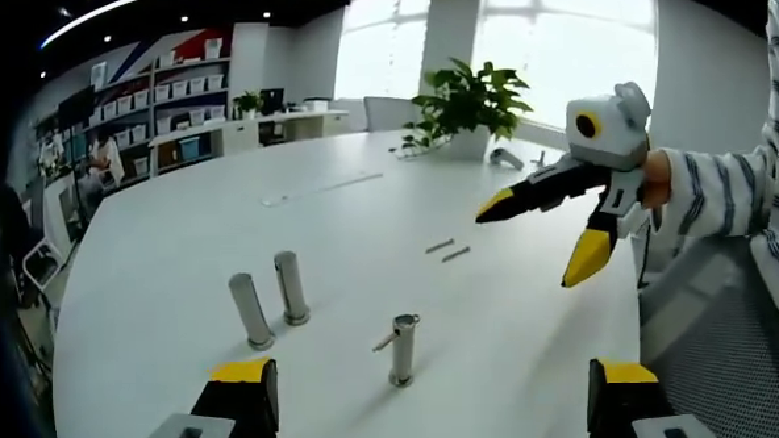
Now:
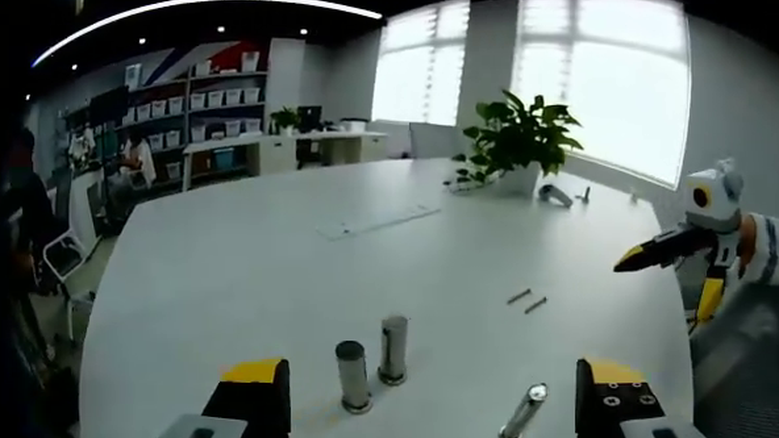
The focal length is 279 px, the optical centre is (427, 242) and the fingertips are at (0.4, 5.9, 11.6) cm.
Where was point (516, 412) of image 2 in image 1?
[392, 345]
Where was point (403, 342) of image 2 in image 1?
[297, 279]
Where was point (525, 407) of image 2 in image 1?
[396, 338]
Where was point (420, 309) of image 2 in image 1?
[343, 261]
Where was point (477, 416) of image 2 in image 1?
[371, 357]
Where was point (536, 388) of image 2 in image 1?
[403, 318]
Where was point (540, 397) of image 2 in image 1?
[407, 327]
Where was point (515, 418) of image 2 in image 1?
[396, 355]
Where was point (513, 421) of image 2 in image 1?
[396, 359]
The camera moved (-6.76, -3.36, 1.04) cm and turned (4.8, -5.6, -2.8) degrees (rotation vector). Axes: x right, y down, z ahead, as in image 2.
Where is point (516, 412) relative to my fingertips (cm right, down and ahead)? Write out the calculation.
Same point in image 1: (392, 345)
Lens distortion: too large to triangulate
Depth: about 15.4 cm
Right of the camera: about 5.9 cm
Down from the camera: about 11.3 cm
Offset = (right, down, depth) - fingertips = (5.9, 11.3, 15.4) - (0.4, 5.9, 11.6) = (5.5, 5.4, 3.8) cm
Would the fingertips close on that exact spot? no
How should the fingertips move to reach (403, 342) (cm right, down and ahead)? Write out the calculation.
Same point in image 1: (297, 279)
Lens distortion: too large to triangulate
Depth: about 19.8 cm
Right of the camera: about -1.8 cm
Down from the camera: about 7.5 cm
Offset = (right, down, depth) - fingertips = (-1.8, 7.5, 19.8) - (0.4, 5.9, 11.6) = (-2.2, 1.6, 8.2) cm
Would the fingertips close on that exact spot? no
